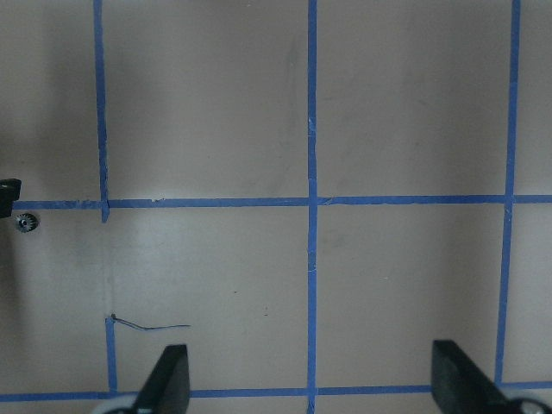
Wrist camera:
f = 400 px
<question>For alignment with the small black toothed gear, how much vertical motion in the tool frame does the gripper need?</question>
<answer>The small black toothed gear is 0.2 inches up.</answer>
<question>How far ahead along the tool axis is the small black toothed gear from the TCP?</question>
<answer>The small black toothed gear is 12.4 inches ahead.</answer>
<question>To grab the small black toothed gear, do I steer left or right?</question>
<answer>Hmm, left.</answer>
